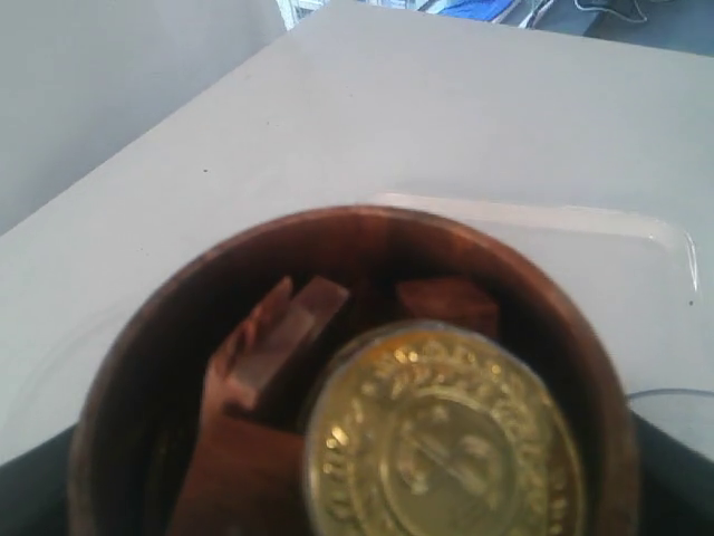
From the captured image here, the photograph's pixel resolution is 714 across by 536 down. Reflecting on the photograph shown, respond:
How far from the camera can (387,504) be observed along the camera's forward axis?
6.5 centimetres

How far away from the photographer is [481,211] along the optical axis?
1.367 ft

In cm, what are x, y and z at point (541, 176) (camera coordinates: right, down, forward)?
(14.8, -5.3, 44.0)

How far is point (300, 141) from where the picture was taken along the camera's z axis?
20.56 inches

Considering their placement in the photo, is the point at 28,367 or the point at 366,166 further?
the point at 366,166

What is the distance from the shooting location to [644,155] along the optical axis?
43.9cm

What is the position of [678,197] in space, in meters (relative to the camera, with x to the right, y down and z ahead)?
(0.235, -0.034, 0.403)

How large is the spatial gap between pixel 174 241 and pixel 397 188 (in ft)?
0.609

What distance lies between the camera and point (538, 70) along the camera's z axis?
55.1 centimetres

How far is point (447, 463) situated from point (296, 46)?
0.658 metres

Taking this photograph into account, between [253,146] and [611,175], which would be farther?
[253,146]

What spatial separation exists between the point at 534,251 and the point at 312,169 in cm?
20.6

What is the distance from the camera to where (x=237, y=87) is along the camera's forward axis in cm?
61.2

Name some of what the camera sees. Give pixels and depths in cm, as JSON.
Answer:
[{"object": "gold embossed coin", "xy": [444, 440], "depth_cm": 6.8}]

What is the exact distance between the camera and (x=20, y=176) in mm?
520

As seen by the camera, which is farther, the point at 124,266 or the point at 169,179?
the point at 169,179

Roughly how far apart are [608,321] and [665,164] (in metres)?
0.162

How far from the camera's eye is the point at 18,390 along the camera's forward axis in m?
0.365
